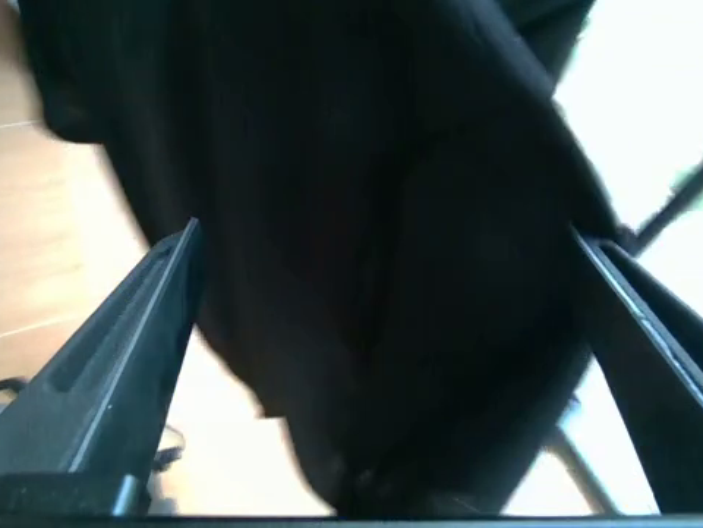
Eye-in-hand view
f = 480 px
Query: pixel (201, 402) further from lens than pixel (117, 255)
Result: No.
Query: Camera distance of pixel (51, 176)?
Result: 1.39 meters.
Query: Range to pixel (93, 269)?
Result: 1.24 meters.
